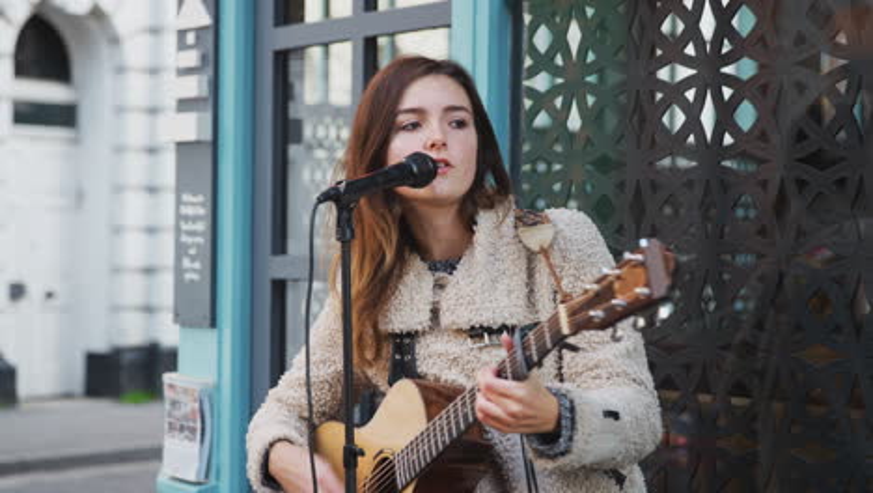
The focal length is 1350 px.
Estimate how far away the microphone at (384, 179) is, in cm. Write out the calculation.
Edges: (317, 203), (434, 159)
True size across the view ≈ 25.5 cm
Apparent size = √((434 - 317)² + (203 - 159)²) = 125 px
Depth = focal length × true size / apparent size = 1350 × 25.5 / 125 = 275.4 cm
